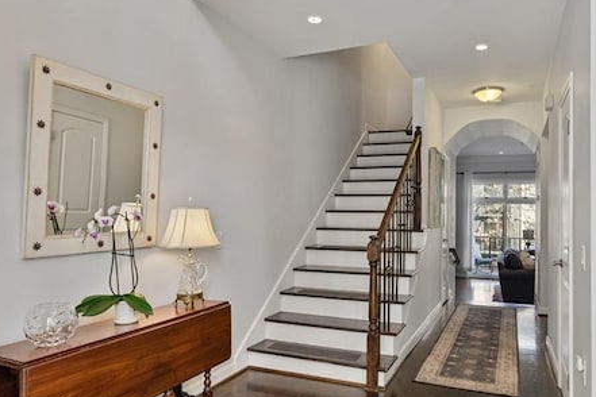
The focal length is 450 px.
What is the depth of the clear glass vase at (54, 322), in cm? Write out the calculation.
Edges: (24, 324), (78, 324)
Physical size ≈ 22.4 cm
Size in pixels = 78 − 24 = 54 px
Distance from the camera = focal length × physical size / size in pixels = 450 × 22.4 / 54 = 186.7 cm
